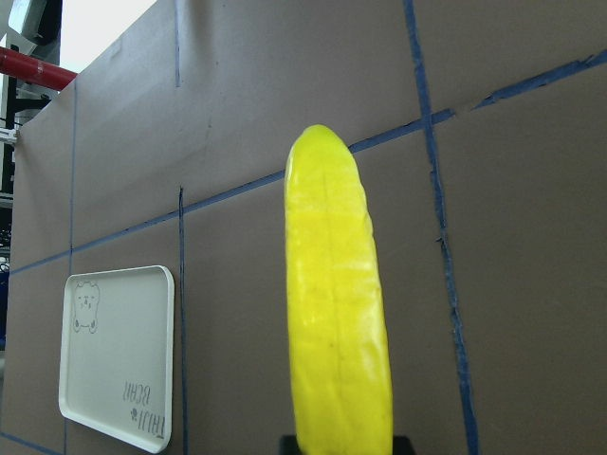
Operator: What's farther from the viewpoint: point x=577, y=47 or point x=358, y=265?
Options: point x=577, y=47 | point x=358, y=265
Robot: point x=577, y=47
Operator: What's farther from the viewpoint: point x=337, y=324 or point x=385, y=154?
Options: point x=337, y=324 | point x=385, y=154
Robot: point x=385, y=154
Operator: What's farther from the viewpoint: point x=281, y=93 or point x=420, y=202?
Options: point x=420, y=202 | point x=281, y=93
Robot: point x=281, y=93
Operator: Can you tell how far point x=431, y=117 is from the camera?
Options: 221mm | 406mm | 120mm
Robot: 406mm
Operator: Kindly provide the distance between point x=420, y=202 and point x=337, y=324.
Options: 489mm | 306mm
Robot: 306mm
